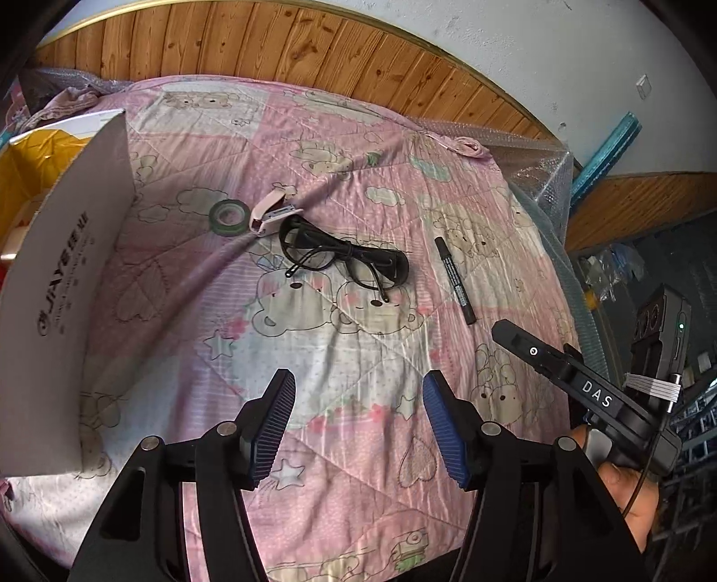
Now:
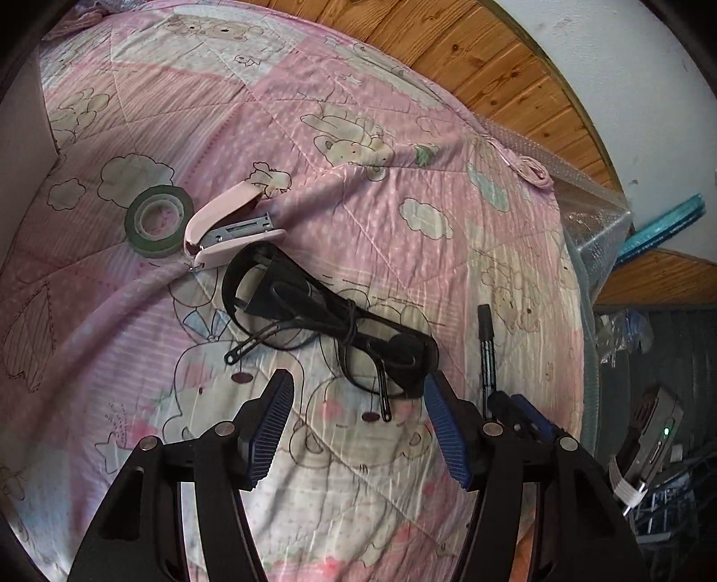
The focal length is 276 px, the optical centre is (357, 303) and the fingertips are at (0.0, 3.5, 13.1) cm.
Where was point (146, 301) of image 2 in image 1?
[233, 255]
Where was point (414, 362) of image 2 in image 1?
[391, 262]
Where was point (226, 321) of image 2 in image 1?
[281, 259]
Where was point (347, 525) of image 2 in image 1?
[380, 376]
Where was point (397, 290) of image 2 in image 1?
[374, 236]
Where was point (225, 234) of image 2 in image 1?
[273, 214]
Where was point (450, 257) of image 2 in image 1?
[406, 215]
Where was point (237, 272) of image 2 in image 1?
[283, 231]
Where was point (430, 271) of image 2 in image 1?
[393, 223]
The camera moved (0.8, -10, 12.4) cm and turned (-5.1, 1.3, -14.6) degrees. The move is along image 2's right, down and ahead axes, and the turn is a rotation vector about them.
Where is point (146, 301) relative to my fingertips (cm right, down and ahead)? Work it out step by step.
Same point in image 1: (233, 255)
Lens distortion: too large to triangulate
Depth by eye ≈ 12.3 cm
Right of the camera ≈ -12.0 cm
Down from the camera ≈ -0.1 cm
Offset = (right, down, depth) - fingertips = (-12.0, -0.1, 12.3) - (0.0, 3.5, 13.1) = (-12.0, -3.6, -0.8) cm
If I closed now, would that point be between the fingertips? no
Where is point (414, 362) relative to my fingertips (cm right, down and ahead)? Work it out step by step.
Same point in image 1: (391, 262)
Lens distortion: small
Without the rotation = (391, 262) rotated by (5.1, -1.3, 14.6) degrees = (398, 246)
Parallax in y = 246 - 362 = -116 px
Pixels from centre = 246 - 303 = -57 px
Depth = (focal length · move down - pixels from centre · move ahead) / parallax = (276 · (-10) - (-57) · 12.4) / (-116) = (-2760 - (-706.8)) / (-116) = -2053.2 / (-116) = 17.7 cm
Right of the camera ≈ 3.8 cm
Down from the camera ≈ 4.0 cm
Offset = (right, down, depth) - fingertips = (3.8, 4.0, 17.7) - (0.0, 3.5, 13.1) = (3.8, 0.5, 4.6) cm
If I closed now, would that point be between the fingertips? no
